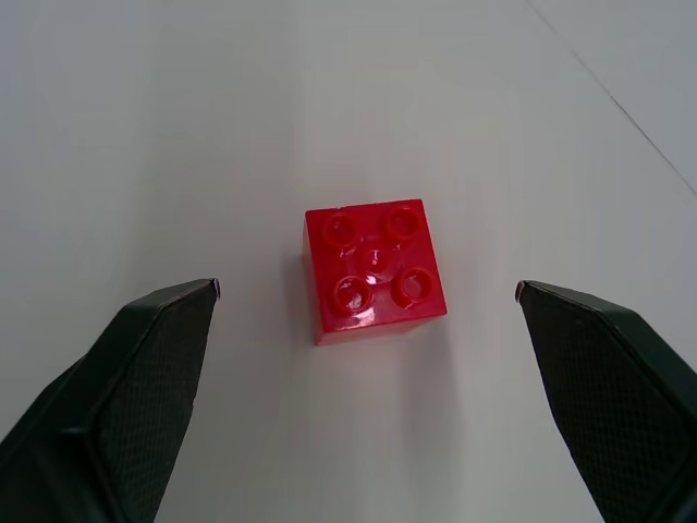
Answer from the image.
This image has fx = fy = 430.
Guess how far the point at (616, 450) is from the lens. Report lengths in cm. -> 6.6 cm
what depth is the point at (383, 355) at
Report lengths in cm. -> 12.2 cm
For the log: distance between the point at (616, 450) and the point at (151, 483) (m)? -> 0.072 m
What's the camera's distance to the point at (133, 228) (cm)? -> 12.4 cm
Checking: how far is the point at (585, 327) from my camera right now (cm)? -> 7.3 cm
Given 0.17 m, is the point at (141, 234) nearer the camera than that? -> Yes
